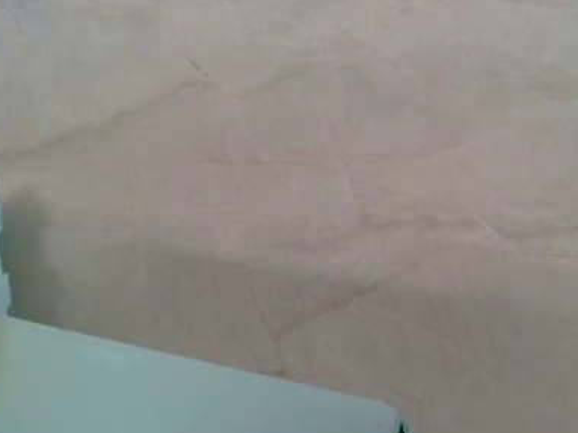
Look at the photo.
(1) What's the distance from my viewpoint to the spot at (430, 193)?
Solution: The distance between the lens and the spot at (430, 193) is 28.5cm.
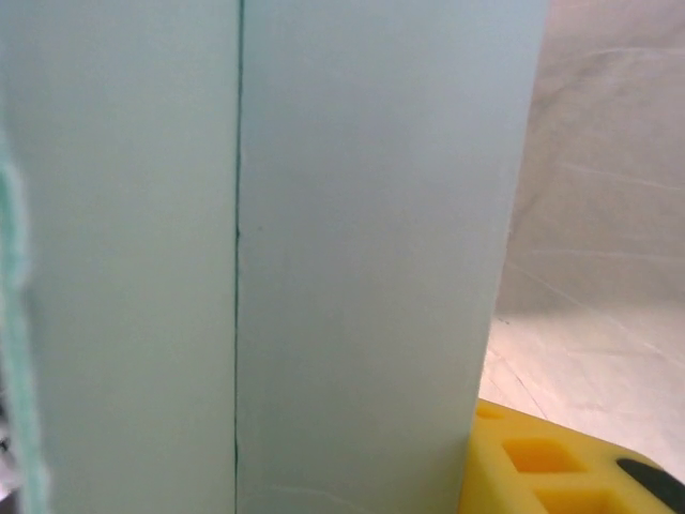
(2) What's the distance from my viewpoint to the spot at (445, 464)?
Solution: The distance between the lens and the spot at (445, 464) is 7.0cm.
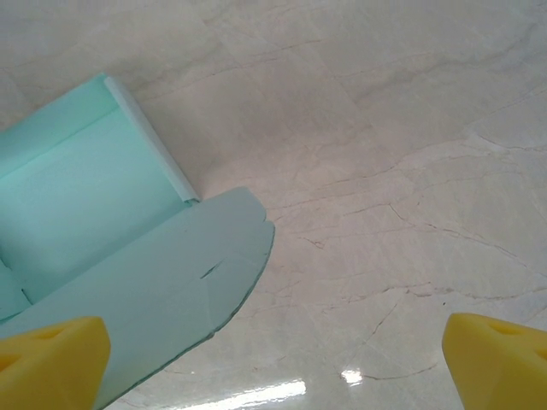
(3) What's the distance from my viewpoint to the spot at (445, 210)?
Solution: The distance between the lens and the spot at (445, 210) is 26.9cm.
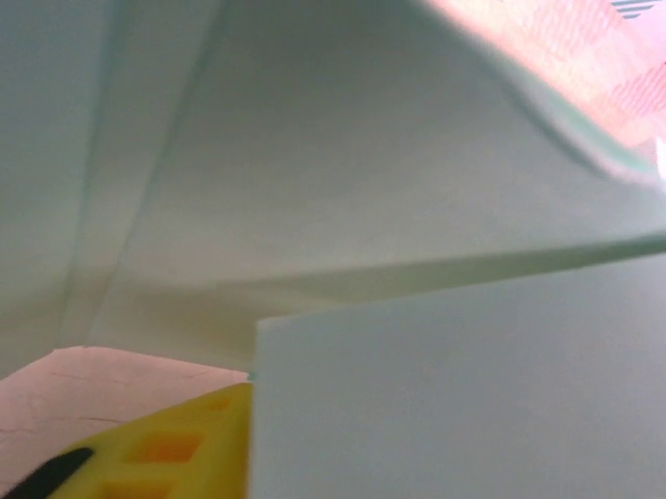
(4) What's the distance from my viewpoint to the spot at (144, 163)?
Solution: The distance between the lens and the spot at (144, 163) is 12.4cm.
